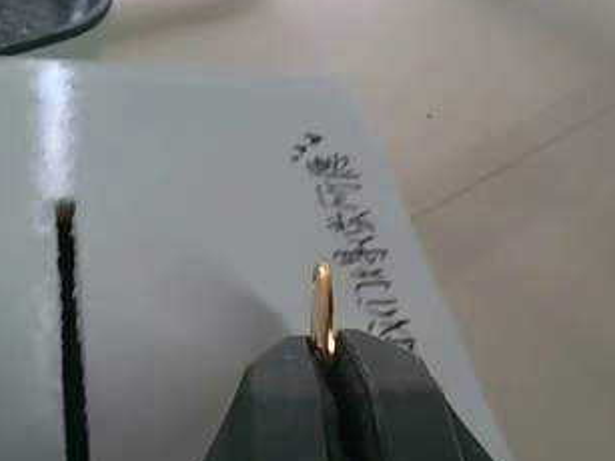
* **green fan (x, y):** no green fan in this image
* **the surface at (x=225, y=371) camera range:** 109 mm
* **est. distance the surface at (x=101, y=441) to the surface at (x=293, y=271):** 42 mm
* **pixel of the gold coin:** (x=321, y=311)
